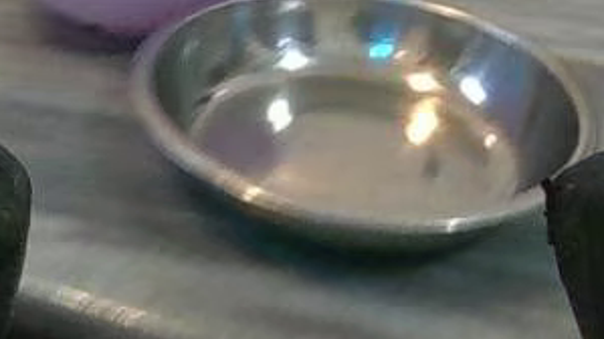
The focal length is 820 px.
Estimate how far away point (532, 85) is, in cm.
24.6
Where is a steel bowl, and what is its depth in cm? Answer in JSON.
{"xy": [364, 111], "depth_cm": 26.6}
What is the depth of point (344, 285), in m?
0.209
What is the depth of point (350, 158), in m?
0.254
